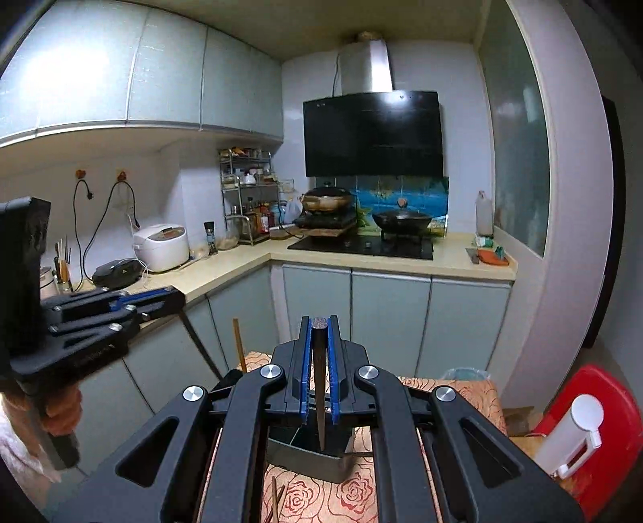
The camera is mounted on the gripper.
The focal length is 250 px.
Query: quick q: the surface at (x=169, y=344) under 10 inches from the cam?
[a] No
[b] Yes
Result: a
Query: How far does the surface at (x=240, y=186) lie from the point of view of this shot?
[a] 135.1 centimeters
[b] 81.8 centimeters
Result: a
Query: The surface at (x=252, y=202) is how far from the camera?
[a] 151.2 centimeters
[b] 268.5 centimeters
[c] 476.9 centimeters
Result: a
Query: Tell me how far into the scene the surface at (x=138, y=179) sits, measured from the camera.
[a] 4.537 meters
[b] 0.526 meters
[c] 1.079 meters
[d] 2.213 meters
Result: c
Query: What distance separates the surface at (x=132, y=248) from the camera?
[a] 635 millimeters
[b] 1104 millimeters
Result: b
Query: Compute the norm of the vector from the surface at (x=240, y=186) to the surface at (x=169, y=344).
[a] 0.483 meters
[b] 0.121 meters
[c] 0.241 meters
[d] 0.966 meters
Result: d
